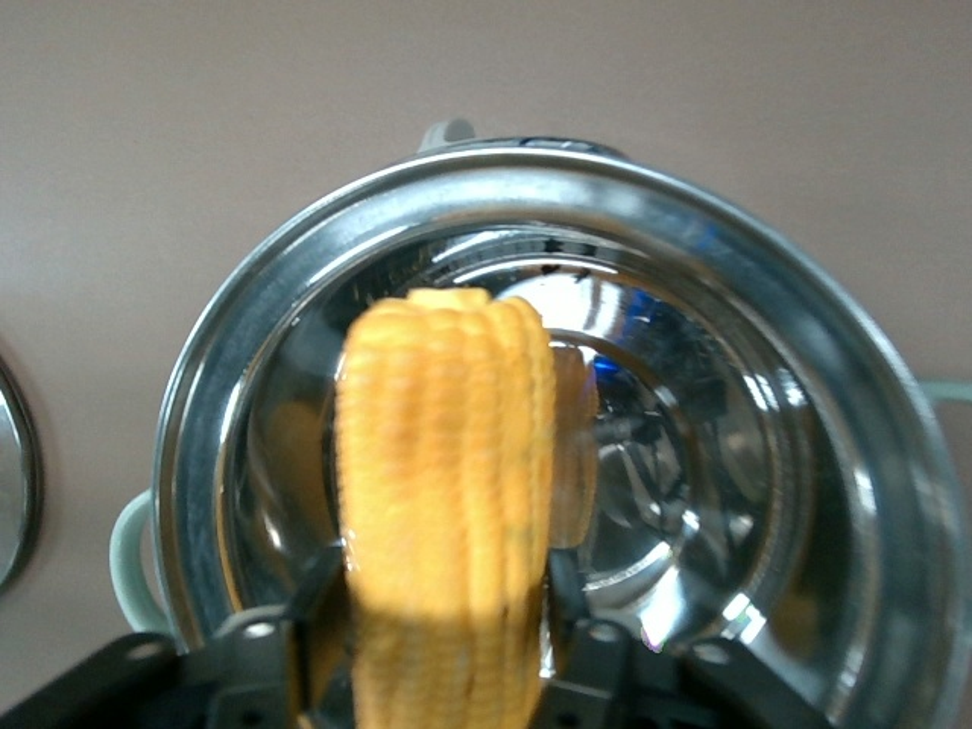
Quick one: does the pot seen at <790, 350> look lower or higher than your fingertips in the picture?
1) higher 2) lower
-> 1
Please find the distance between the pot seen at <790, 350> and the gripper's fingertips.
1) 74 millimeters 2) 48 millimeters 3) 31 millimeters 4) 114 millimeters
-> 4
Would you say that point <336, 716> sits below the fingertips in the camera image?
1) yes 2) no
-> 1
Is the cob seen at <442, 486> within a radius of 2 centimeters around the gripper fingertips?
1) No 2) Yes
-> 1
